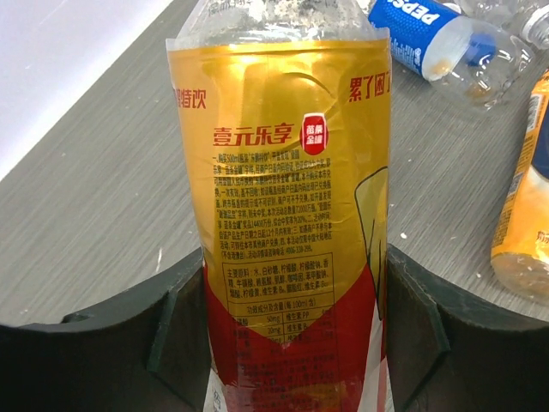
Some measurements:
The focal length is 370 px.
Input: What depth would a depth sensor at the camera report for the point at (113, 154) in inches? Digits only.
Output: 19.2
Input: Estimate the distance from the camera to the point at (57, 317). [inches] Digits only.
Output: 16.1
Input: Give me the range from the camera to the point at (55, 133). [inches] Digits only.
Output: 22.1
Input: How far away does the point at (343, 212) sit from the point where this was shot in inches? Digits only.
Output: 3.6
